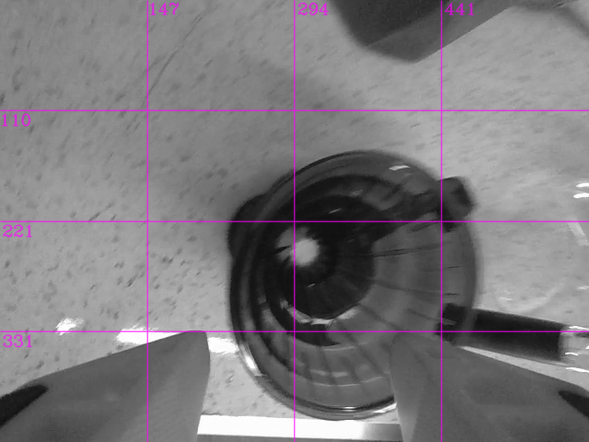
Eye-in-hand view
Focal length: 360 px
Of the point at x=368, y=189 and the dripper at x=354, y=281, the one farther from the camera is the dripper at x=354, y=281.
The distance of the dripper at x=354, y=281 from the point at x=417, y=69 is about 0.140 m.
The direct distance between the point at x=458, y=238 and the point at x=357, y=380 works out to 0.075 m.
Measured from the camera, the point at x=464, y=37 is 0.233 m away.
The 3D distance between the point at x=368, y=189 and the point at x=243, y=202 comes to 0.078 m.
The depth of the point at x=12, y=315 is 0.178 m.
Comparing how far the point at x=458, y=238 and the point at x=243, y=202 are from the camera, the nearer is the point at x=458, y=238.
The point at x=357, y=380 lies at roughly 0.156 m from the camera.
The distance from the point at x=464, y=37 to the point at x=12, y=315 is 0.310 m.
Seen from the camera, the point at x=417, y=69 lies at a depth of 0.226 m.
